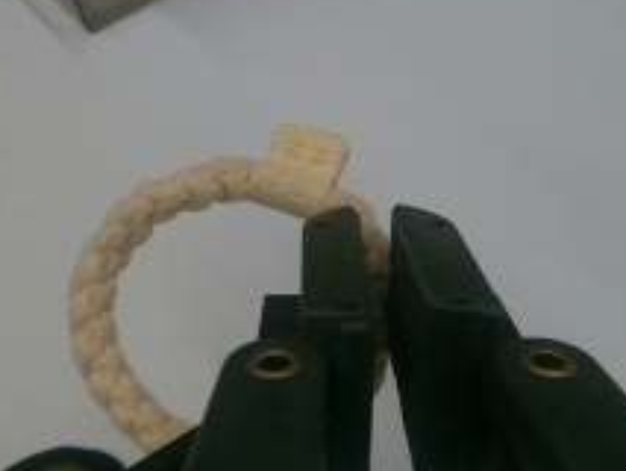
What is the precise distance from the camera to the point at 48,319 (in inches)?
8.51

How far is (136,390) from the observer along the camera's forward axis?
9.0cm

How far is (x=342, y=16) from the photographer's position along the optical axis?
0.313 metres

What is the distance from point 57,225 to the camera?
240 mm

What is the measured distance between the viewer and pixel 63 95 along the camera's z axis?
0.284 meters

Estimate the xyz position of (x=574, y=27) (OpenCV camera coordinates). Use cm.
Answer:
(12.5, -9.9, 30.2)

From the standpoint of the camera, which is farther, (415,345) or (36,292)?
(36,292)

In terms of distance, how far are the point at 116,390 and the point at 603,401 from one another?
6.2 centimetres

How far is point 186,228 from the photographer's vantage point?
239 mm

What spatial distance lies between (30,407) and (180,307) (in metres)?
0.055

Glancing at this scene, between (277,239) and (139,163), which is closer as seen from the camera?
(277,239)

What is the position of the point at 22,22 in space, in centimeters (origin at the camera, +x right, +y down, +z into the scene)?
(-14.7, -10.8, 31.7)

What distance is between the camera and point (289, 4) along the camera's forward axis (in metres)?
0.321

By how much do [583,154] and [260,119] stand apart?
13.3 cm

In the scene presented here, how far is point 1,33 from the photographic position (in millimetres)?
311

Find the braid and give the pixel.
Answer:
[127,292]

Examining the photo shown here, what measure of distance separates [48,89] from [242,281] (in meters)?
0.140

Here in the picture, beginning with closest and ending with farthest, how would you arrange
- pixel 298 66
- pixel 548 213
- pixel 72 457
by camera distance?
pixel 72 457
pixel 548 213
pixel 298 66
